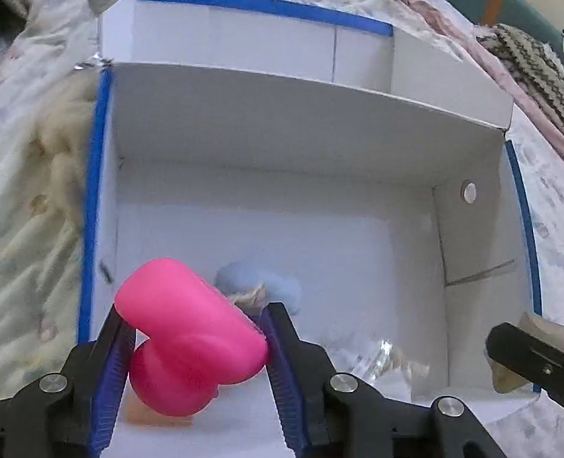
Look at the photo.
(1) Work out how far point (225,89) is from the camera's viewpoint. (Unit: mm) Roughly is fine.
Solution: roughly 223 millimeters
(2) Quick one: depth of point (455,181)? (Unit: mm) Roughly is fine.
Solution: roughly 368 millimeters
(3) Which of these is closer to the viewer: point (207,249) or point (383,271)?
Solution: point (207,249)
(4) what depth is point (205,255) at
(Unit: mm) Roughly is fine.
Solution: roughly 296 millimeters
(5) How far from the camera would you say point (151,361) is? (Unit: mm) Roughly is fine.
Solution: roughly 93 millimeters
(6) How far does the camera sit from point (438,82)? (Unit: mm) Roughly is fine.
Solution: roughly 389 millimeters
